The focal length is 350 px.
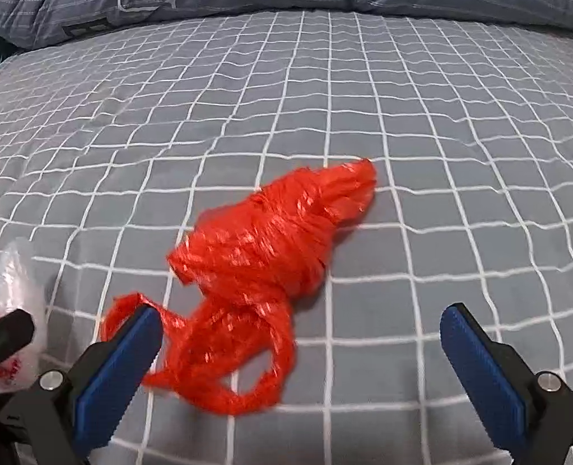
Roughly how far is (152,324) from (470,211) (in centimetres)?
21.3

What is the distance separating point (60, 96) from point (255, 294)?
0.510 meters

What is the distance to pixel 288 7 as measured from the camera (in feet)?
1.816

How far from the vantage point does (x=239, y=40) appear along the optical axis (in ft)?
1.566

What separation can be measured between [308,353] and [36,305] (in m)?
0.157

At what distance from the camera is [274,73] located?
38.8 centimetres

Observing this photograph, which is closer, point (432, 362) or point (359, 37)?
point (432, 362)

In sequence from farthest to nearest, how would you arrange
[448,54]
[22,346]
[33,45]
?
[33,45] > [448,54] > [22,346]

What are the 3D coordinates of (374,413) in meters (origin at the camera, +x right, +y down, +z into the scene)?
(0.042, 0.090, 0.150)

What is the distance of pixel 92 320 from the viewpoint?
19.6 cm

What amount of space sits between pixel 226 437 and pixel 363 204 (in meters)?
0.154

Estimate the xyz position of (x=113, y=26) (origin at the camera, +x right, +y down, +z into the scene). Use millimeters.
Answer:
(-403, -462, 612)

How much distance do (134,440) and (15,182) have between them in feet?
1.022

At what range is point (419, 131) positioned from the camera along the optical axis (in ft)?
0.946

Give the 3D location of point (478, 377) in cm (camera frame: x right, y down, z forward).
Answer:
(5.4, 4.3, 8.2)

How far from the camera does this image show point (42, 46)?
2.141ft

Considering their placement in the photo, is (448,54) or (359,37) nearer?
(448,54)

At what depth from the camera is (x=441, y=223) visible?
0.215 meters

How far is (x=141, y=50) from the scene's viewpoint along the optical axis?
0.509 m

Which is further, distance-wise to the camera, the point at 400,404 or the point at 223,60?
the point at 223,60

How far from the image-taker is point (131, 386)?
0.090 meters

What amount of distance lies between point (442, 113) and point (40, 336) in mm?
381

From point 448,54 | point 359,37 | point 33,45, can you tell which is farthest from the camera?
point 33,45
